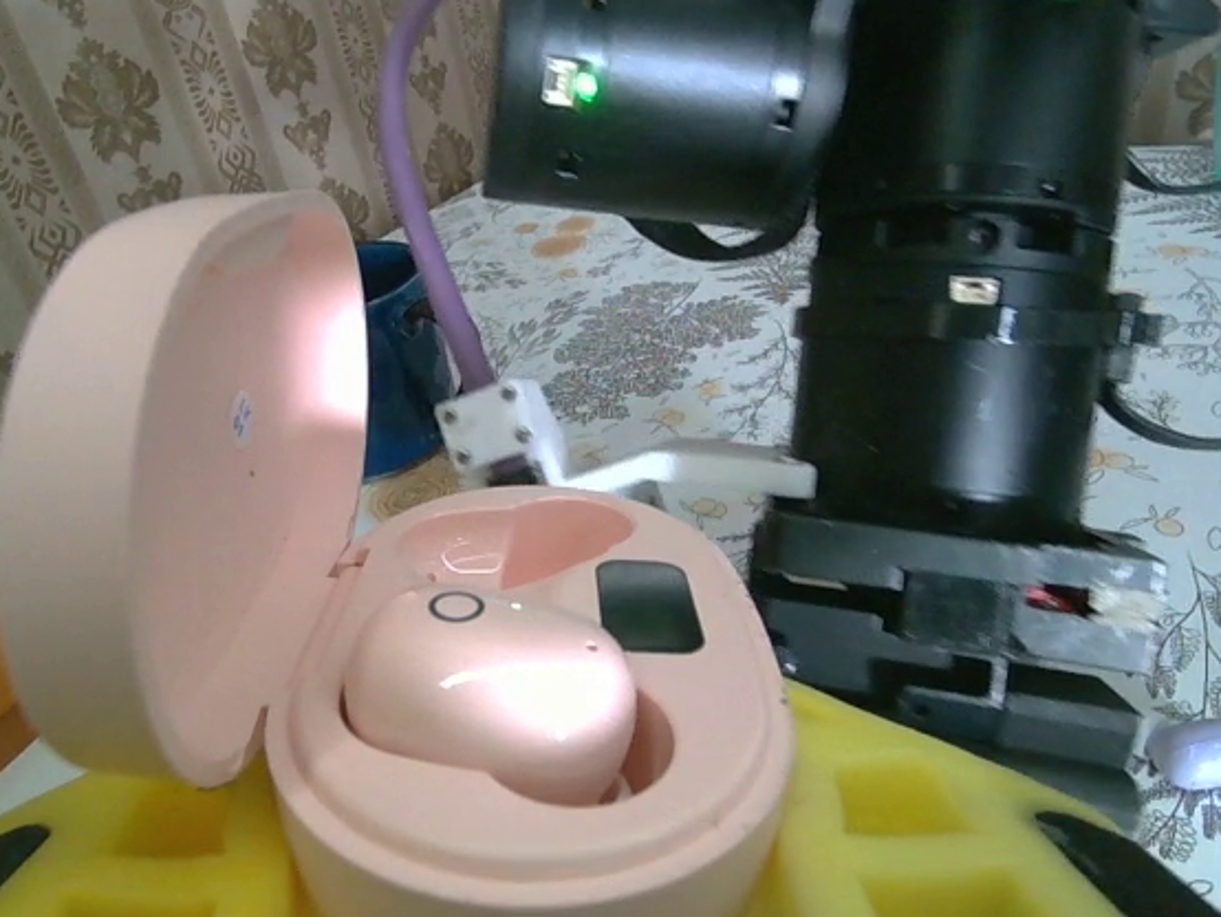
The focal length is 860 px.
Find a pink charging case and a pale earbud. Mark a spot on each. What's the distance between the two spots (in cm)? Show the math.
Pink charging case: pixel (190, 585), depth ≈ 6.3 cm
Pale earbud: pixel (503, 684), depth ≈ 5.7 cm
Offset in the image plane ≈ 2.4 cm
Depth offset = 6.3 - 5.7 = 0.6 cm
Straight-line distance = sqrt(offset in the image plane^2 + depth offset^2) = sqrt(2.4^2 + 0.6^2) = 2.5 cm
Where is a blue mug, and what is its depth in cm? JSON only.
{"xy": [411, 369], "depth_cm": 37.5}
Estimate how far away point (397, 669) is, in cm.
5.8
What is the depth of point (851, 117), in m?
0.167
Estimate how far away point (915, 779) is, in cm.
6.6
